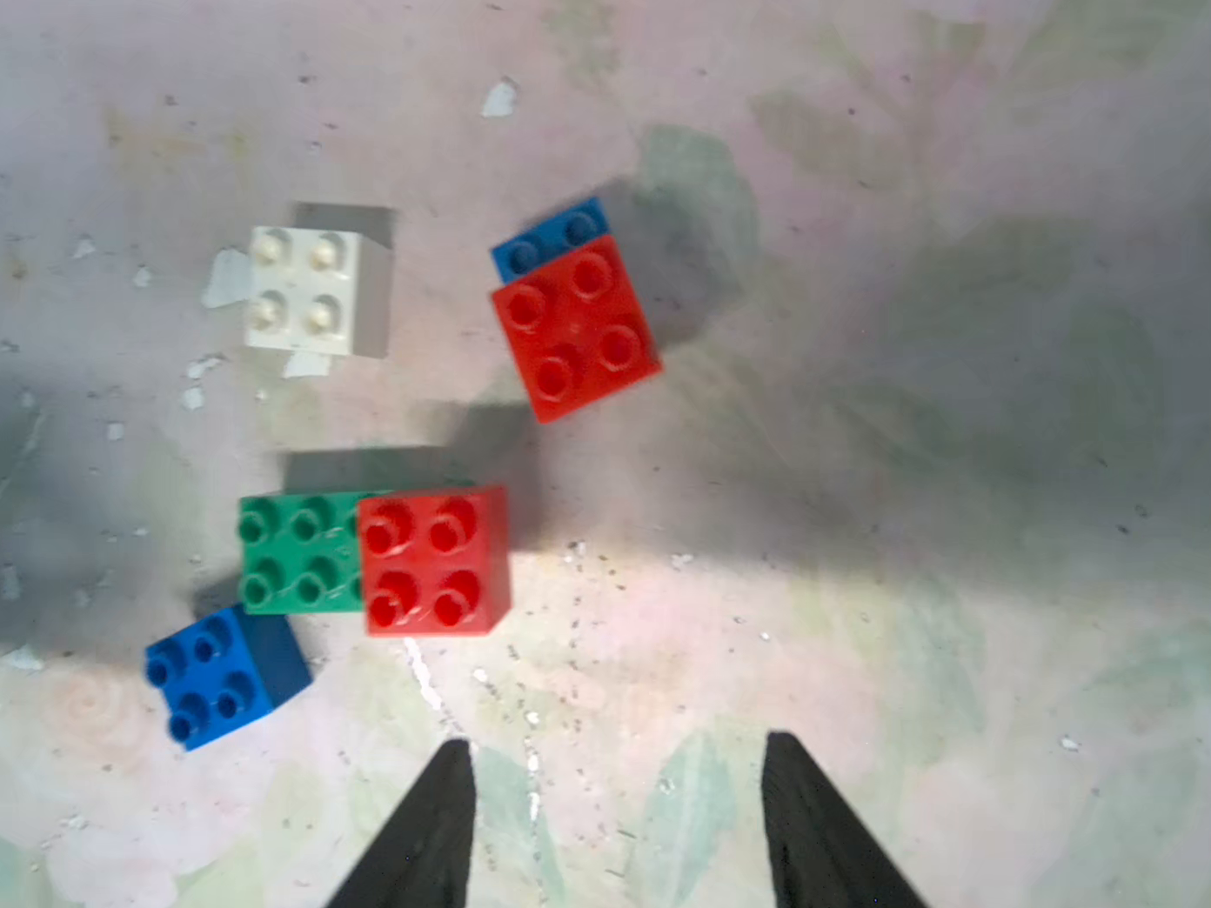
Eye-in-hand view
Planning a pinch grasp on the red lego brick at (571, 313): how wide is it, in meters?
0.031
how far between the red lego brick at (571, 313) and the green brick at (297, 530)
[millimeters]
97
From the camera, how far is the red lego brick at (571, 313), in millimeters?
135
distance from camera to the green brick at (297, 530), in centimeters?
16.3
